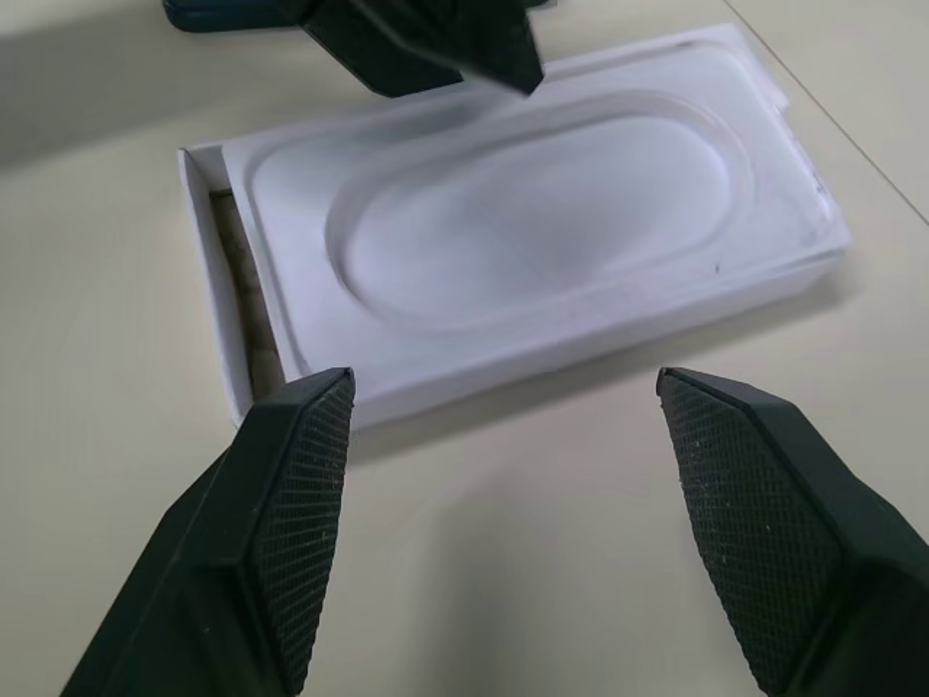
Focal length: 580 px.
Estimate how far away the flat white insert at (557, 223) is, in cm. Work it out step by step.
Physical size ≈ 18.5 cm
Opposite edges: (209, 304), (813, 164)
Size in the image = √((813 − 209)² + (304 − 164)²) = 620 px
Depth = focal length × physical size ÷ size in the image = 580 × 18.5 ÷ 620 = 17.3 cm
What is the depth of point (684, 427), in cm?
9.4
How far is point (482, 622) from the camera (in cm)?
13.4
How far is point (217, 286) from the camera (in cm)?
15.5
